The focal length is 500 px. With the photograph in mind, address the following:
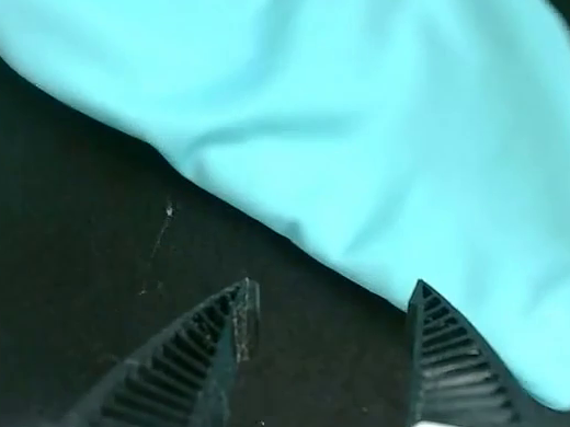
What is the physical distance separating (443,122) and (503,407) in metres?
0.16

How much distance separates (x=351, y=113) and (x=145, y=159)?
9.2 cm

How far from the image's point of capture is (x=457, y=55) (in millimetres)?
226

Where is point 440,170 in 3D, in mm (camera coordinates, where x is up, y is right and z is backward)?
(20, 70, -227)

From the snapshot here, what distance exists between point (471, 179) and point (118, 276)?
16.2cm

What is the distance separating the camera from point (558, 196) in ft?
0.76

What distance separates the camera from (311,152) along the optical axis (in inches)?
8.53

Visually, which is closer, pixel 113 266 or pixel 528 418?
pixel 528 418

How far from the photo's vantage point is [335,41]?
0.22m

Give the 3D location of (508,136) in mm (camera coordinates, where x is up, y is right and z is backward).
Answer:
(35, 101, -229)

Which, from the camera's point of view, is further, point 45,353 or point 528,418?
point 45,353

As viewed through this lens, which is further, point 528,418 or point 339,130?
point 339,130

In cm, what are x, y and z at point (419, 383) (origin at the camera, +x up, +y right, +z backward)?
(-3.2, 2.5, -9.3)

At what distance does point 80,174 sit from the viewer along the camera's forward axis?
0.21 metres

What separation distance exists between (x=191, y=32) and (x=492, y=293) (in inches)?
6.99

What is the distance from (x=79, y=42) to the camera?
0.652 ft

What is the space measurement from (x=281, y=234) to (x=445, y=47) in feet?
0.37

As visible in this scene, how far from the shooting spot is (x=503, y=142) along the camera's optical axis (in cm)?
22.9

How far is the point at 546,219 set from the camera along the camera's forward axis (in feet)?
0.76

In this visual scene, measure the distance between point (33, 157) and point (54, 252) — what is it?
0.04 metres

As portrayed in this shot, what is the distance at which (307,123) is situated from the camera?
0.710 feet
